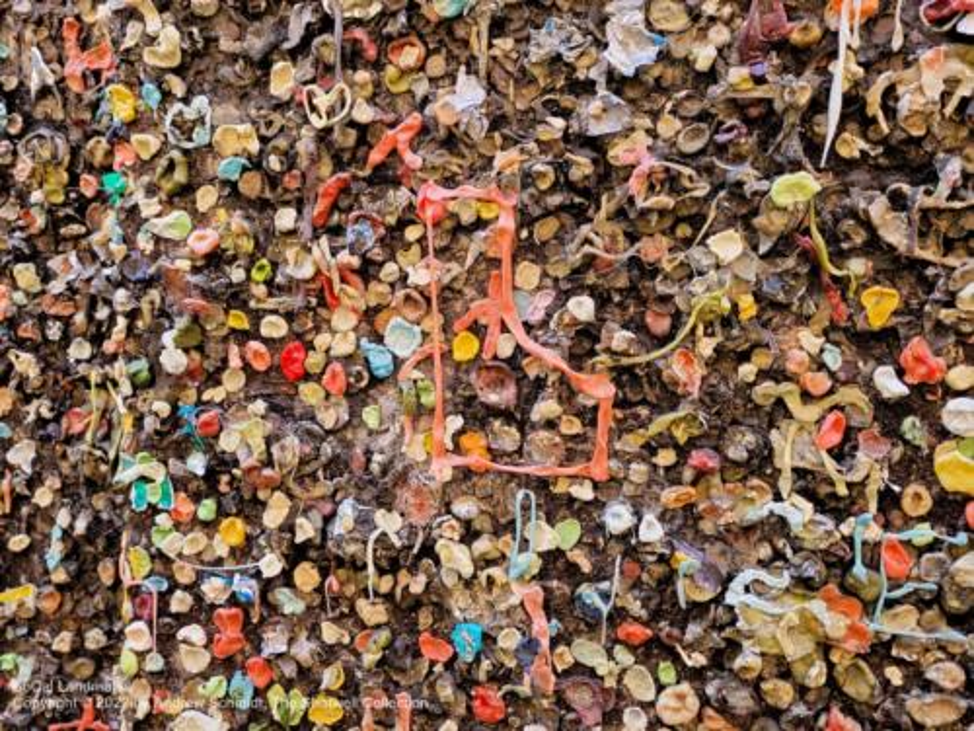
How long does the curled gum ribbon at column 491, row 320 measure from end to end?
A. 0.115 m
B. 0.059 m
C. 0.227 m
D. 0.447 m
C. 0.227 m

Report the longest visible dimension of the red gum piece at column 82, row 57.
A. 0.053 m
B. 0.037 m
A. 0.053 m

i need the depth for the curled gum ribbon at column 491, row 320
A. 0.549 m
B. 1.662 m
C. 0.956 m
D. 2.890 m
C. 0.956 m

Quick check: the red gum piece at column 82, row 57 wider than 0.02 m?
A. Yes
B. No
A. Yes

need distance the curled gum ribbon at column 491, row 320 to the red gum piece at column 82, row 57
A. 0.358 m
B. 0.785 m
A. 0.358 m

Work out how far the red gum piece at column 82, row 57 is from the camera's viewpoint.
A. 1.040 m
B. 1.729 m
A. 1.040 m

